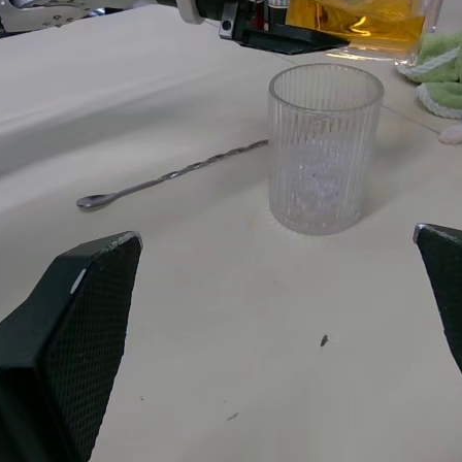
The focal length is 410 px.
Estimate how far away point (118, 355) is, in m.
0.085
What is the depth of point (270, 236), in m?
0.284
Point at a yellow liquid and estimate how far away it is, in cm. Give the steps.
Location: (383, 24)
Edge pixels: (288, 12), (423, 25)
Size in pixels = sqrt((423 - 288)**2 + (25 - 12)**2) = 136 px
True size ~ 8.9 cm
Distance from the camera = focal length * true size / size in pixels = 410 * 8.9 / 136 = 26.8 cm
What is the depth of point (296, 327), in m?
0.229
